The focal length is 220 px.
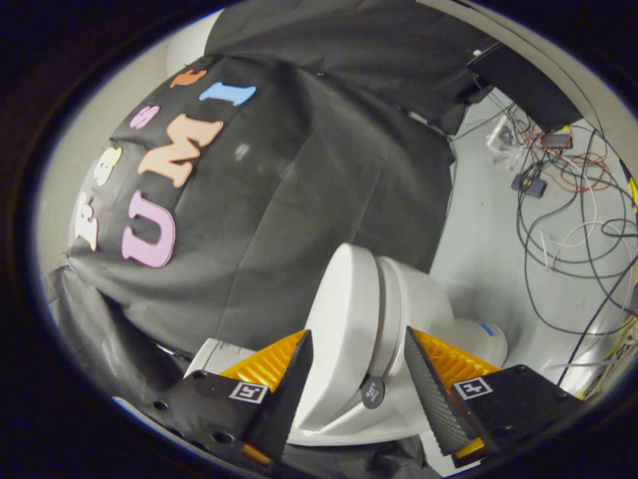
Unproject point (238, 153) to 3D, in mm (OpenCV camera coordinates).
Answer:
(-318, -369, 730)

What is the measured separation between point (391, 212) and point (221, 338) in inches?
34.01

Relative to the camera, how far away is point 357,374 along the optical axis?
0.480 feet

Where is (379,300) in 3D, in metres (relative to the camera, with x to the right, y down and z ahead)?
(0.055, 0.065, 0.190)

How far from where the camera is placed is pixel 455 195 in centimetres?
72.8

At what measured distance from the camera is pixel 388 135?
2.646 feet

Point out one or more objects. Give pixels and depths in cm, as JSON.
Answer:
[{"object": "grey floor", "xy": [483, 239], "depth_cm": 48.1}]

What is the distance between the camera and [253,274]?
72.8 cm

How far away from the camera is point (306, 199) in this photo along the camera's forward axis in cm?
76.5

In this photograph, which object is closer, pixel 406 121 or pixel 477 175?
pixel 477 175

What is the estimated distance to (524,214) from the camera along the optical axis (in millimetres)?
335

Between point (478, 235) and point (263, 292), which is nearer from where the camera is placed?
point (478, 235)

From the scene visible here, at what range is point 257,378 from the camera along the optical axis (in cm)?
7.9

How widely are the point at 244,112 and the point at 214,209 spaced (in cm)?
48.5

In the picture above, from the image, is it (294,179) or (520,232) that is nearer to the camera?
(520,232)

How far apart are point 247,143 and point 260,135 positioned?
6.2 centimetres

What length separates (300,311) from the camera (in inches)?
29.13

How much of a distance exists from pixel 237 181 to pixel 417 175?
2.311 feet
